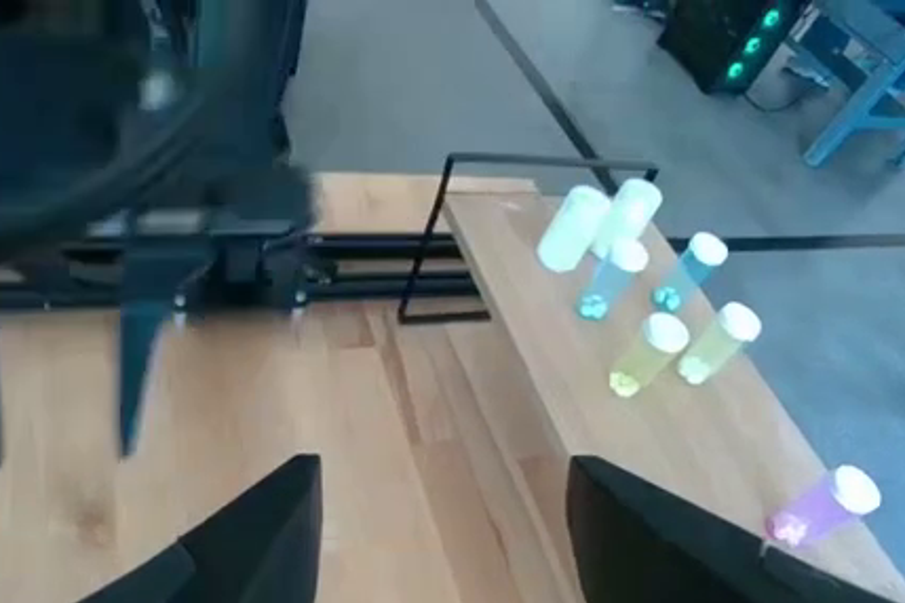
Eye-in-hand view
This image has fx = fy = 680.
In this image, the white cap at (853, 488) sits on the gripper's right.
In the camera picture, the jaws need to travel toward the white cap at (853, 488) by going down.
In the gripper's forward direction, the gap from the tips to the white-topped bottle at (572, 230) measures 41 centimeters.
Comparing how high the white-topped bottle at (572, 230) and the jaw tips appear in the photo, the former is higher.
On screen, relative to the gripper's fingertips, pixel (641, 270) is higher.
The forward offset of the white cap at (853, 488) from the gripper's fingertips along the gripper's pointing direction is 24 centimeters.
